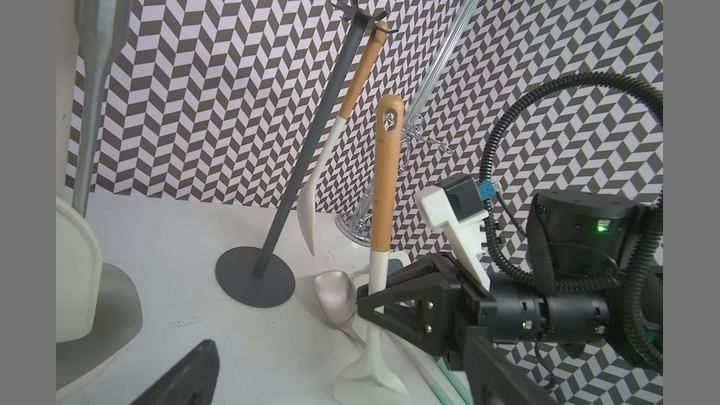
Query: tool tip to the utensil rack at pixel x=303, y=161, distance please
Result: roughly 30.6 cm
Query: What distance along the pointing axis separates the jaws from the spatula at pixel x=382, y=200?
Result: That'd be 13.5 cm.
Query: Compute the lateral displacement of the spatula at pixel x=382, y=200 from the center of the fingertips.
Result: 4.6 cm right to line up with the spatula at pixel x=382, y=200.
